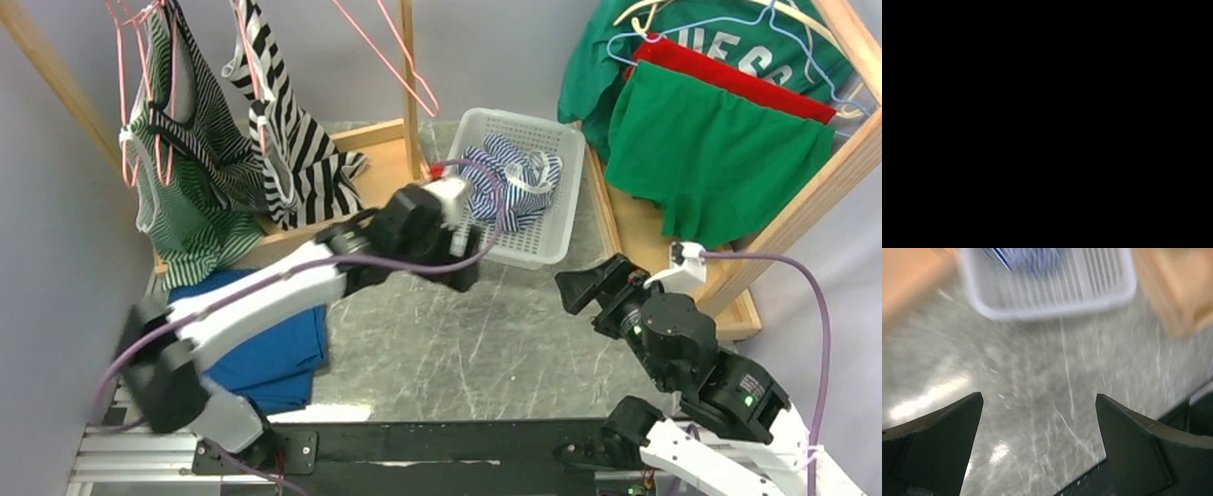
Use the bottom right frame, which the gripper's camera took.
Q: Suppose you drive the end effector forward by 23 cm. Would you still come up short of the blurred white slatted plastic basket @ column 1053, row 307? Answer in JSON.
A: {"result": false}
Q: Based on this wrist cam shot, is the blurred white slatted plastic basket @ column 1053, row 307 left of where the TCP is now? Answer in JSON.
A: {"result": false}
